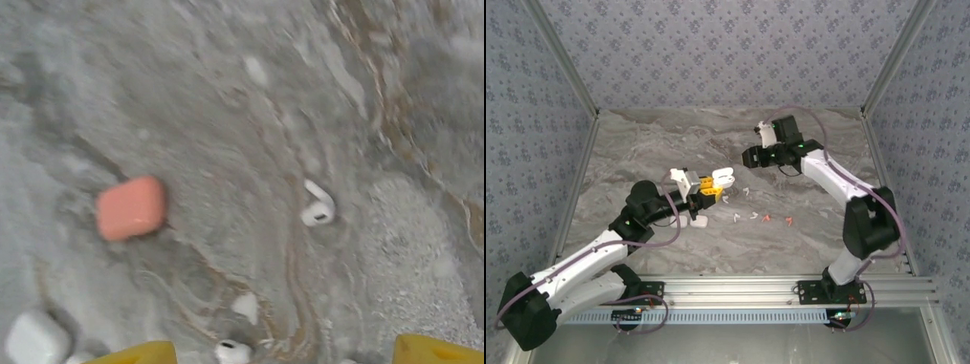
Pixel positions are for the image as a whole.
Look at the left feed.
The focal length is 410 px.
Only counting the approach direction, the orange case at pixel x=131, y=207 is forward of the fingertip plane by 21.2 cm.
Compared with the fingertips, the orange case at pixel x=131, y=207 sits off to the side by 11.4 cm left.
